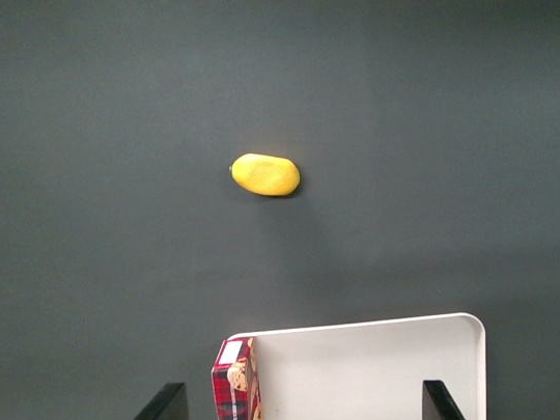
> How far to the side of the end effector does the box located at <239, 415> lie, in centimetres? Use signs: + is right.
-10.1
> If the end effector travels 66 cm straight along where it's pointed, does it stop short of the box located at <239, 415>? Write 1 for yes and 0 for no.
0
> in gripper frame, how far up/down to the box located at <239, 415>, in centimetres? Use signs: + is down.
19.9
